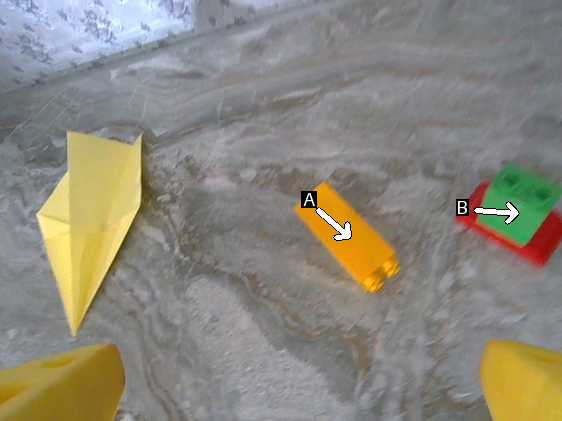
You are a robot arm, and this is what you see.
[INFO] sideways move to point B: 12.0 centimetres to the right.
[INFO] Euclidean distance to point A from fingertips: 16.4 centimetres.
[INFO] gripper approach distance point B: 11.3 centimetres.
